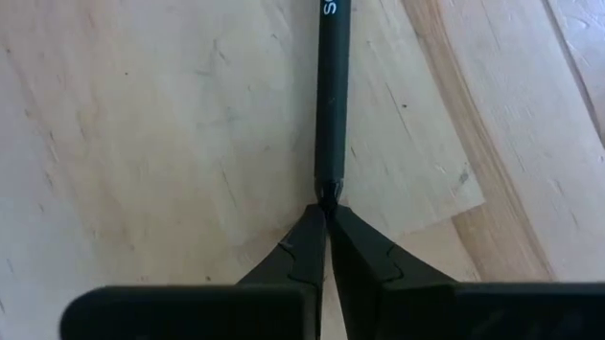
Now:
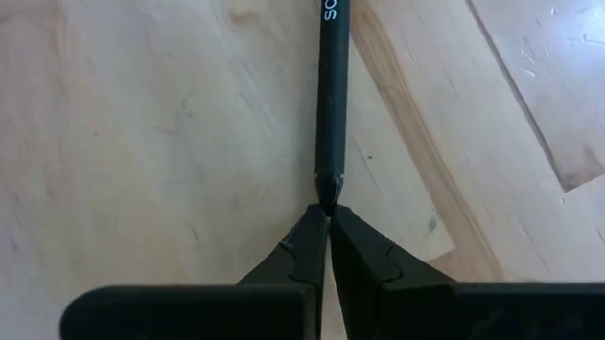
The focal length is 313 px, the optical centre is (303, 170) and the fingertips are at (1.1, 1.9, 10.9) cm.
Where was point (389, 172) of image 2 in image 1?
[423, 123]
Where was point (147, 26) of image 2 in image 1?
out of view
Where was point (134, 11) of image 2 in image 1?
out of view
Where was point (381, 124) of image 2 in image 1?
[417, 72]
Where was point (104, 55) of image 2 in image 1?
out of view
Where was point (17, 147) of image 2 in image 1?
[51, 85]
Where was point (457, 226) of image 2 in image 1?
[489, 180]
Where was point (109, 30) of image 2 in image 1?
out of view
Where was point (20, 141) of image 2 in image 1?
[53, 79]
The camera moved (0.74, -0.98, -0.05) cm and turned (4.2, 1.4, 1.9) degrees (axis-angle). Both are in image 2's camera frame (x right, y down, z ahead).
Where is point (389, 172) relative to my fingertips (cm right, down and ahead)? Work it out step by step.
In image 1: (423, 123)
Lens distortion: small
With the camera's turn undone = (423, 123) rotated by (-4.2, -1.4, -1.9) degrees = (412, 143)
Shift in y = 143 - 172 = -29 px
Pixels from centre = 143 - 170 = -27 px
Depth = (focal length × move down - pixels from centre × move ahead) / shift = (313 × (-0.98) - (-27) × (-0.05)) / (-29) = (-306.74 - 1.35) / (-29) = -308.09 / (-29) = 10.6 cm
Right of the camera = (x - centre x) × depth / focal length = (389 - 303) × 10.6 / 313 = 2.9 cm
Down from the camera = (y - centre y) × depth / focal length = (172 - 170) × 10.6 / 313 = 0.1 cm
From the fingertips = (right, down, depth) - fingertips = (2.9, 0.1, 10.6) - (1.1, 1.9, 10.9) = (1.8, -1.8, -0.3) cm
Between the fingers? maybe
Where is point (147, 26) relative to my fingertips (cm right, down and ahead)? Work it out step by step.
In image 1: out of view, so can't triangulate
Depth by eye ≈ 10.2 cm
Right of the camera = (x - centre x) × depth / focal length = (147 - 303) × 10.2 / 313 = -5.1 cm
Down from the camera = (y - centre y) × depth / focal length = (26 - 170) × 10.2 / 313 = -4.7 cm
From the fingertips = (right, down, depth) - fingertips = (-5.1, -4.7, 10.2) - (1.1, 1.9, 10.9) = (-6.2, -6.6, -0.7) cm
Between the fingers? no
